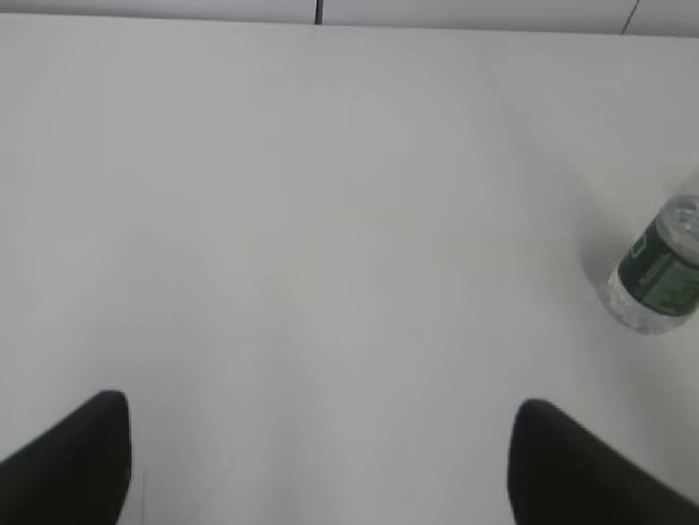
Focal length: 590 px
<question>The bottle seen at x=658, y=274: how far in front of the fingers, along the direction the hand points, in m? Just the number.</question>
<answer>0.271</answer>
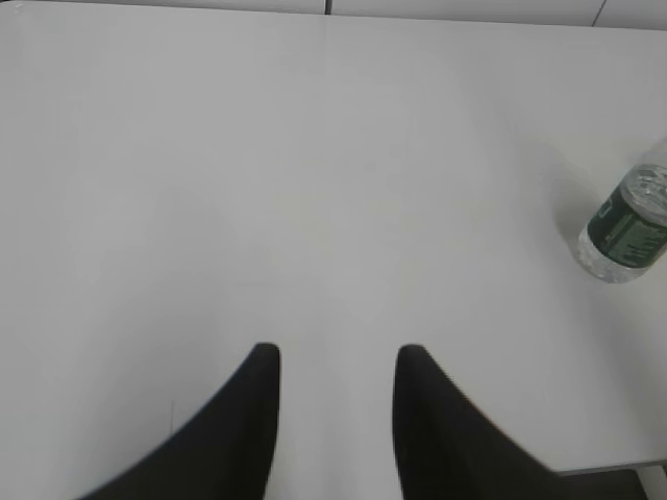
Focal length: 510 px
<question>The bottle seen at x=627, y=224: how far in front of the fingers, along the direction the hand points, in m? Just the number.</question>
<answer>0.270</answer>
